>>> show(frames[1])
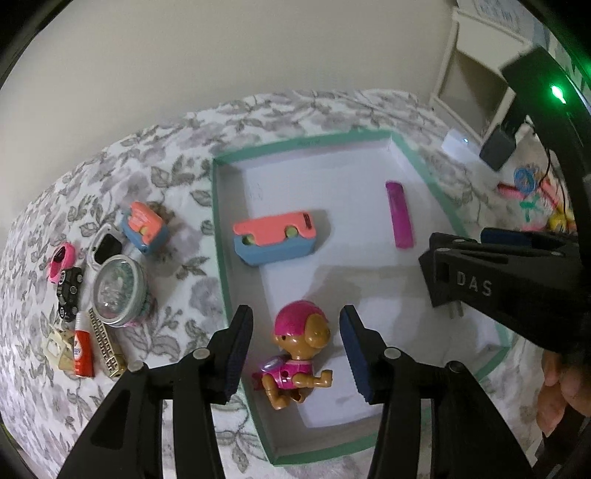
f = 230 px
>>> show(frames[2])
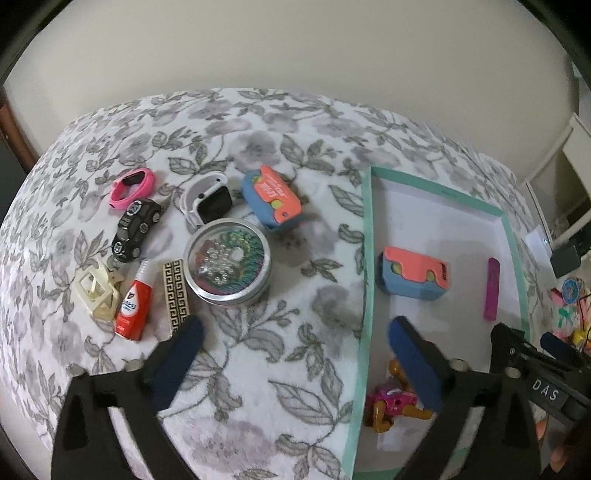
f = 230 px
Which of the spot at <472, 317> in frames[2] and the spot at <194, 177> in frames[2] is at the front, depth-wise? In the depth comparison of the spot at <472, 317> in frames[2] and the spot at <194, 177> in frames[2], the closer one is the spot at <472, 317> in frames[2].
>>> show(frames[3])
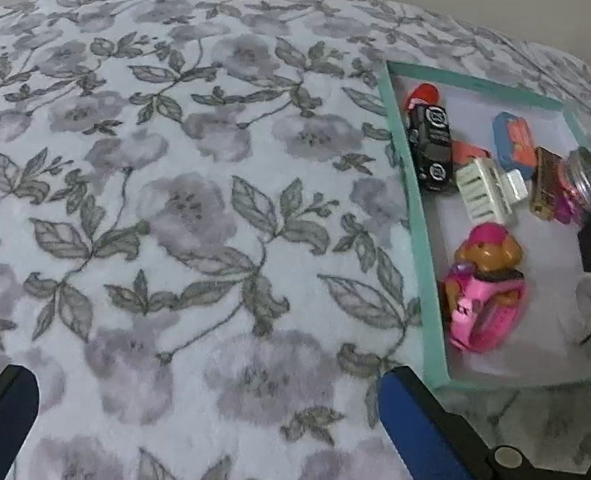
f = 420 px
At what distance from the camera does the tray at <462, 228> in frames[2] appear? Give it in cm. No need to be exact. The distance between the lens and the tray at <462, 228> in frames[2] is 23 centimetres.
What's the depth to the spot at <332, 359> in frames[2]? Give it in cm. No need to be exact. The camera is separated from the spot at <332, 359> in frames[2] by 17 centimetres.
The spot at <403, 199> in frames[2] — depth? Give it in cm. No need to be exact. The distance from the camera to the spot at <403, 199> in frames[2] is 24 centimetres.
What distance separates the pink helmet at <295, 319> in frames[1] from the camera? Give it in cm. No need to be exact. From where the picture was taken, the pink helmet at <295, 319> in frames[1] is about 14 centimetres away.
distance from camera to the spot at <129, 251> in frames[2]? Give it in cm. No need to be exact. The spot at <129, 251> in frames[2] has a depth from the camera of 18 centimetres.
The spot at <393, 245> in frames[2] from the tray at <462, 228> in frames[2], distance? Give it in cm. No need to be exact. Between the spot at <393, 245> in frames[2] and the tray at <462, 228> in frames[2], the distance is 12 centimetres.
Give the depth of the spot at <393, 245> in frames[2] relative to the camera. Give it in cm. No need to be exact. The spot at <393, 245> in frames[2] lies at roughly 21 centimetres from the camera.
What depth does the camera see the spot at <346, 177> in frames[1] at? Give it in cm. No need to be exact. Relative to the camera, the spot at <346, 177> in frames[1] sits at a depth of 24 centimetres.
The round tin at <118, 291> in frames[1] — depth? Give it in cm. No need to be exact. The depth of the round tin at <118, 291> in frames[1] is 16 centimetres.
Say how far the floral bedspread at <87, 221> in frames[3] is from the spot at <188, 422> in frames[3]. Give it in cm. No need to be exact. The real-world distance between the floral bedspread at <87, 221> in frames[3] and the spot at <188, 422> in frames[3] is approximately 16 centimetres.
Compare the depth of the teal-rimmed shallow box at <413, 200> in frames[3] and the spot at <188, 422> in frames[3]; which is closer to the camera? Between the teal-rimmed shallow box at <413, 200> in frames[3] and the spot at <188, 422> in frames[3], the one more in the foreground is the spot at <188, 422> in frames[3].
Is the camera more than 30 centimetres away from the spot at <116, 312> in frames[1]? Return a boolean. false
